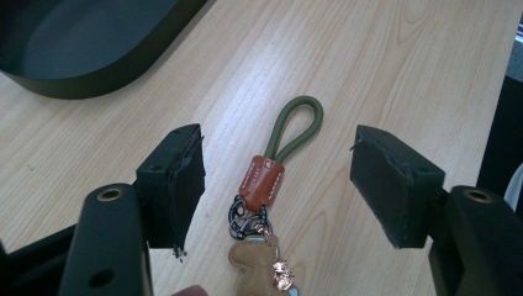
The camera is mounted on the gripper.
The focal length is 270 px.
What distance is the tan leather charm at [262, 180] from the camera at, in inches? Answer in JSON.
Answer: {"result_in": 7.7}
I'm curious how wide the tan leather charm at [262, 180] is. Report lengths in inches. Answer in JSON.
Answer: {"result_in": 1.0}
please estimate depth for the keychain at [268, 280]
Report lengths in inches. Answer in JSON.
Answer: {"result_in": 7.0}
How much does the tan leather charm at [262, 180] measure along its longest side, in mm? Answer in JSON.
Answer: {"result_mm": 39}
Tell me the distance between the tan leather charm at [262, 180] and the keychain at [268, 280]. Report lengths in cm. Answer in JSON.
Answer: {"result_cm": 6.7}
